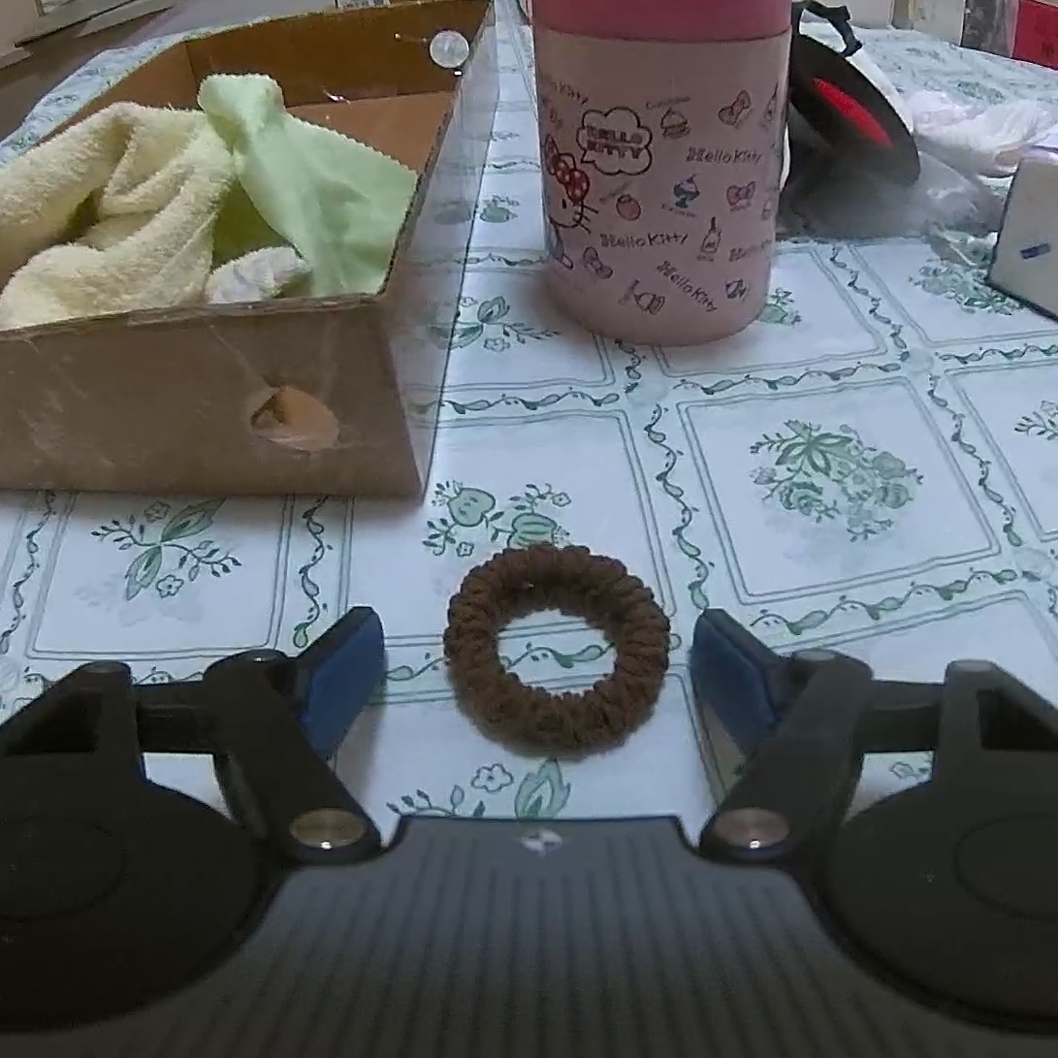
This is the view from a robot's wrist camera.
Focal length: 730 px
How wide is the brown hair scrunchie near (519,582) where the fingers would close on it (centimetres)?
roughly 4.9 centimetres
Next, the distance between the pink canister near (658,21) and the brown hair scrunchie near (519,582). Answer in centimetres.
roughly 15.0 centimetres
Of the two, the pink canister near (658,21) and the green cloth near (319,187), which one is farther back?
the green cloth
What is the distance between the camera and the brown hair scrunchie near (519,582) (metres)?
roughly 0.168 metres
